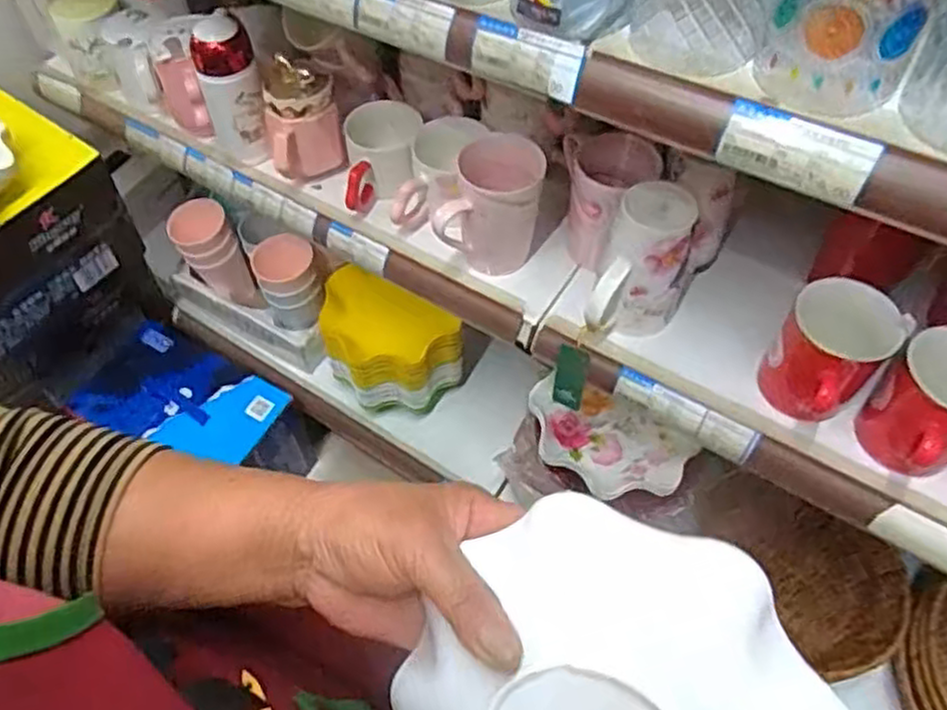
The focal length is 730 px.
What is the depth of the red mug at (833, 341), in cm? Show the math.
Opposite edges: (880, 291), (769, 405)
Real span: about 13.0 cm
Span in pixels = sqrt((880 - 769)^2 + (405 - 291)^2) = 159 px
Distance from the camera = focal length * real span / span in pixels = 730 * 13.0 / 159 = 59.7 cm
